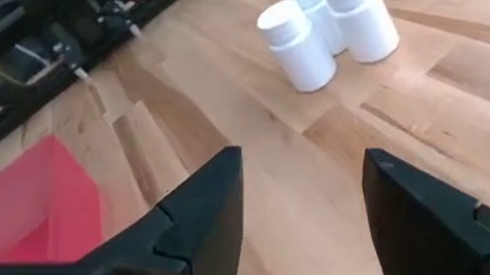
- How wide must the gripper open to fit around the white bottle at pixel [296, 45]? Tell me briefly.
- Best guess: 0.037 m.
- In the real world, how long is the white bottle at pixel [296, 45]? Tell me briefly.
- 0.079 m.
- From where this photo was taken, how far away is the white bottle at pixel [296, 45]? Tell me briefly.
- Approximately 0.360 m.
